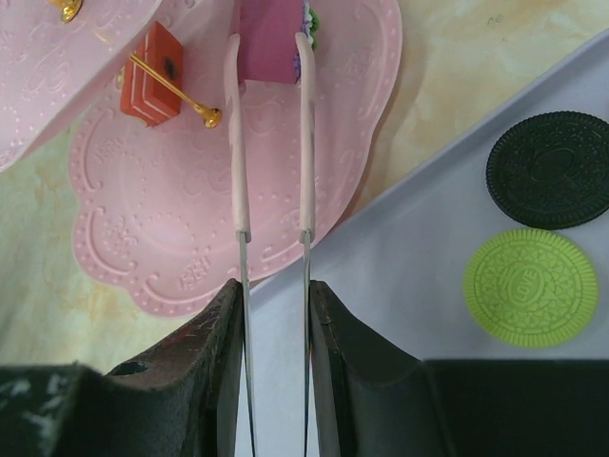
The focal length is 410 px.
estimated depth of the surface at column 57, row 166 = 14.4in
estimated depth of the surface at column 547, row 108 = 6.8in
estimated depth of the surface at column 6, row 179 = 16.2in
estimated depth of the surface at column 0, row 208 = 15.8in
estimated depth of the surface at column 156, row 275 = 9.8in
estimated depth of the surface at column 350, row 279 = 7.7in
